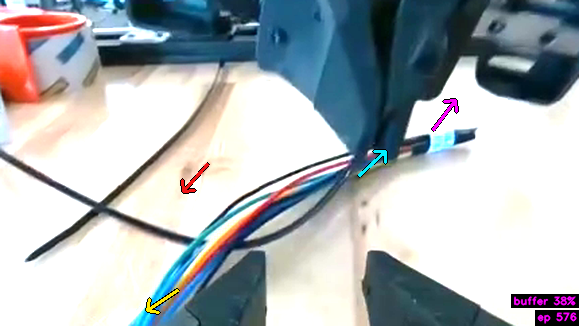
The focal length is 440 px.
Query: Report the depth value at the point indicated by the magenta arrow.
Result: 34.9 cm
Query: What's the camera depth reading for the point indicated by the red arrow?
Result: 23.8 cm
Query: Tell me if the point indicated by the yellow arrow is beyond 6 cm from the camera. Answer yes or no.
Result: yes
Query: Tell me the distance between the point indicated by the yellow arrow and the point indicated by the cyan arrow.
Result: 10.1 cm
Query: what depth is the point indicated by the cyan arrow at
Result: 11.8 cm
